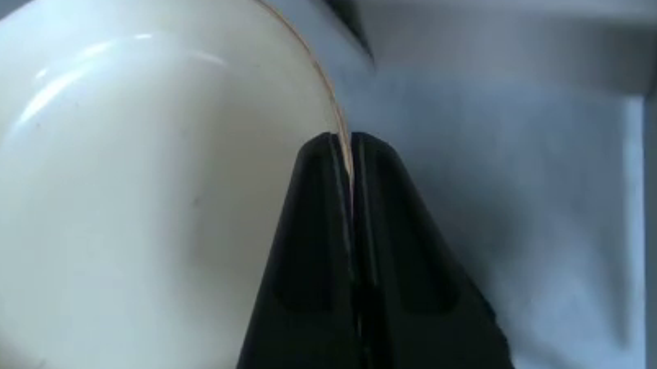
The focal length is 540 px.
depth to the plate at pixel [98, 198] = 0.183 metres
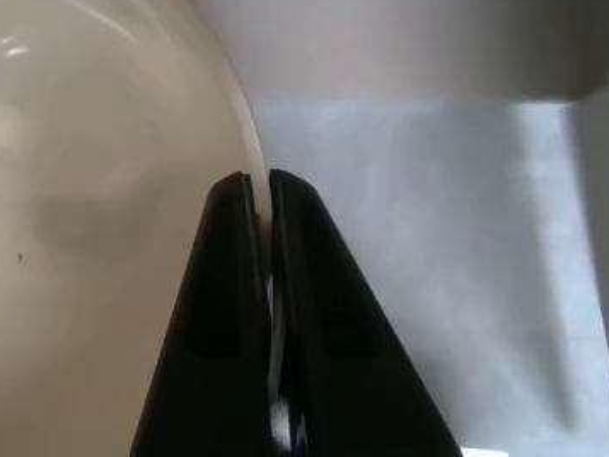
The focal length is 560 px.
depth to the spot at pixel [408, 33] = 0.566 metres
